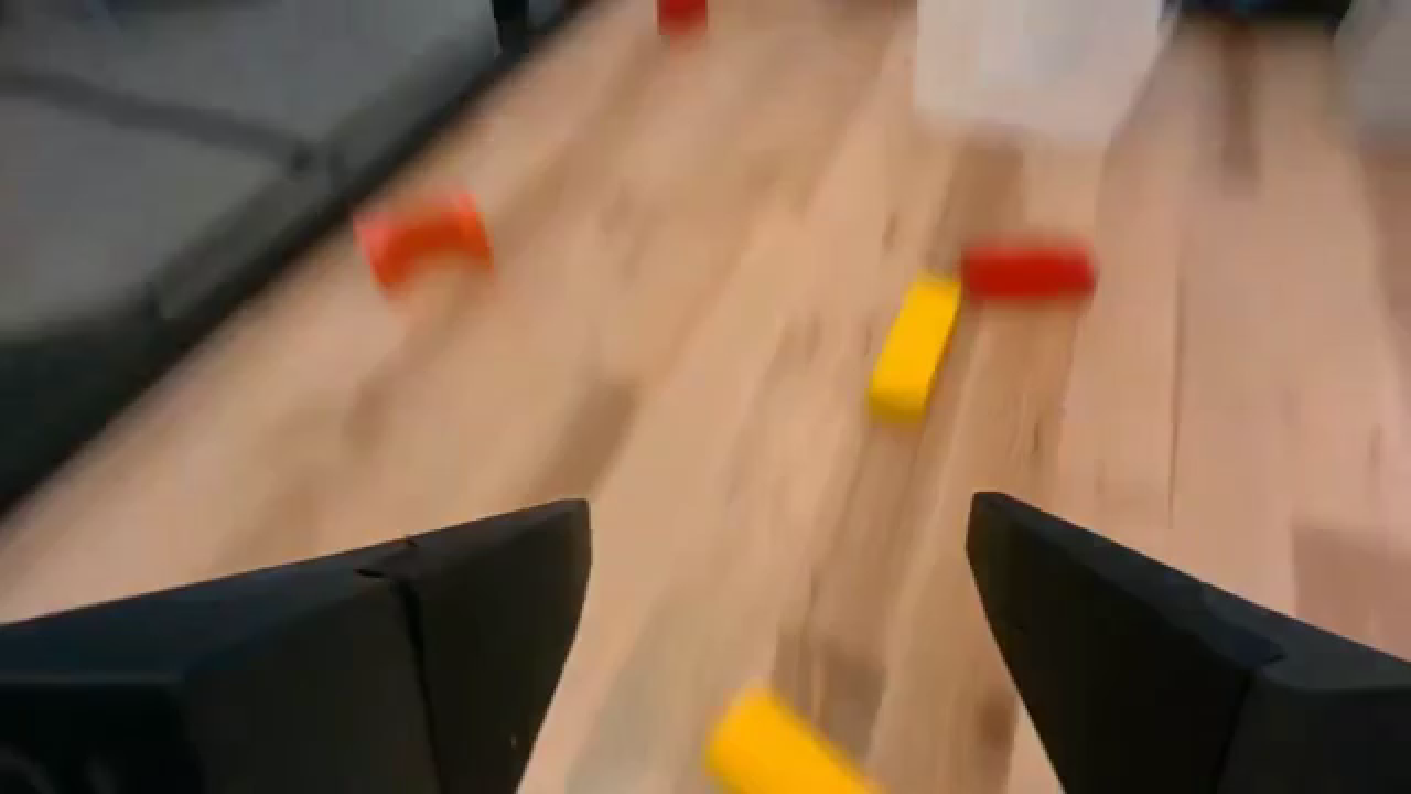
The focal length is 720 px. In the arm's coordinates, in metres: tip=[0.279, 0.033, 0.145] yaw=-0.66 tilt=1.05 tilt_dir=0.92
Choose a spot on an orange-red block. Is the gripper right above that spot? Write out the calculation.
Orange-red block: pixel (404, 239)
Where the gripper would land: (753, 764)
Error right in the image ~ -0.177 m
Error up in the image ~ 0.256 m
Image right, in the arm's axes = (cos(yaw), sin(yaw)) = (cos(-0.66), sin(-0.66)) = (0.790, -0.613)
Image up, in the arm's axes = (-sin(yaw), cos(yaw)) = (0.613, 0.790)
Move = error right * image right + error up * image up = -0.177 * (0.790, -0.613) + 0.256 * (0.613, 0.790) = (0.017, 0.311) m
Target = tip + move = (0.279, 0.033) + (0.017, 0.311) = (0.296, 0.344) m
Length of the move = sqrt(0.017**2 + 0.311**2) = 0.311 m
Lined up (within 0.02 m)? 0.311 >= 0.02, so no
